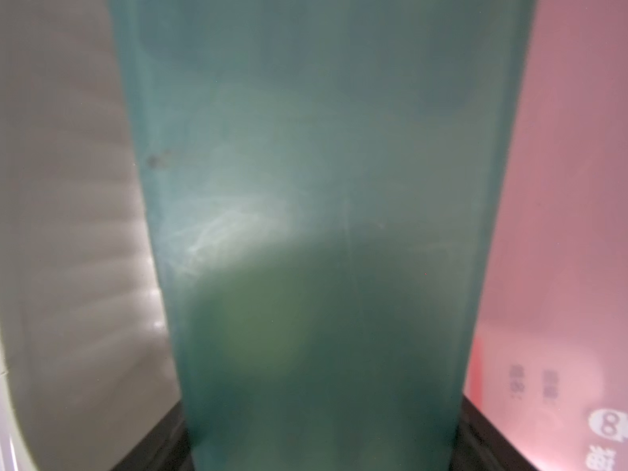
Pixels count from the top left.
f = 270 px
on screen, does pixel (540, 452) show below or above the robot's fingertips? Below.
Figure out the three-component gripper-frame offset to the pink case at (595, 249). Right 84 millimetres, up 47 millimetres, forward 12 millimetres.
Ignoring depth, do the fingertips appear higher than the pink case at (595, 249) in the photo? No.
